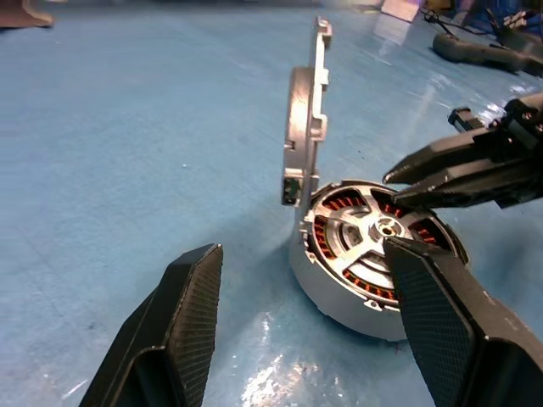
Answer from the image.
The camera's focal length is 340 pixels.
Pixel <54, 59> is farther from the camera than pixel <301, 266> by 5.4 inches.
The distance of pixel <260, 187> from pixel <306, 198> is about 4.4 inches.
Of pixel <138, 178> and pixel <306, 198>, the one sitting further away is pixel <138, 178>.
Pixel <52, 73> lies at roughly 11.3 inches from the camera.
